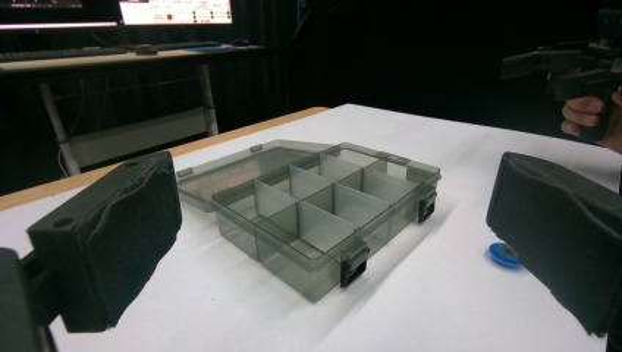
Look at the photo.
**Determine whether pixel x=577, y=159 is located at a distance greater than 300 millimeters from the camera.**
yes

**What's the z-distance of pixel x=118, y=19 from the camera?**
~1519 millimeters

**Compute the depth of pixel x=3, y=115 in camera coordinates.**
~1587 millimeters

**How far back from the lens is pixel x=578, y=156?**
~476 millimeters

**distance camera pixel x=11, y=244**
~298 millimeters

